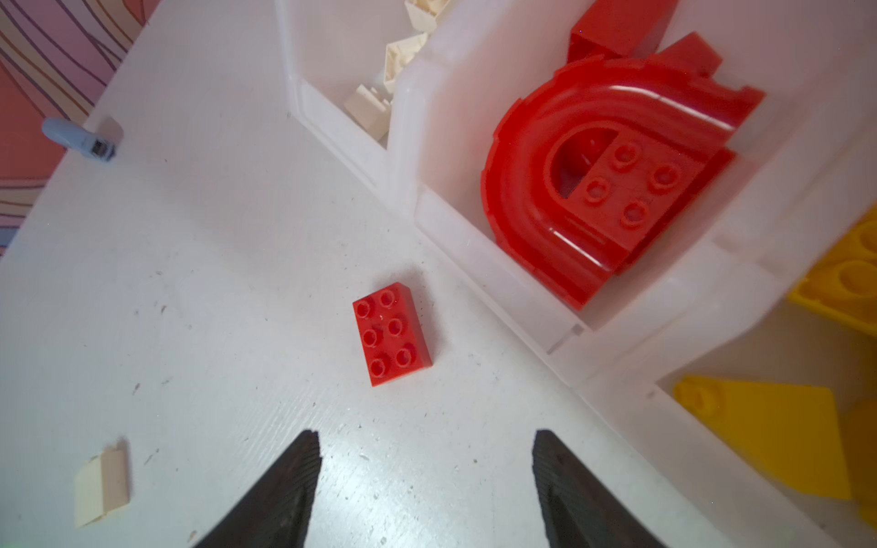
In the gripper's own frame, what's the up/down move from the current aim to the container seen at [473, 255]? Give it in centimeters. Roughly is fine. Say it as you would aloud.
Up: three centimetres
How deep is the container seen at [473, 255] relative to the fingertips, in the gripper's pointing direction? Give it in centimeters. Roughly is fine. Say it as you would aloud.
Seven centimetres
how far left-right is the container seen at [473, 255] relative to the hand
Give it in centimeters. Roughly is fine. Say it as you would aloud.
Right: two centimetres
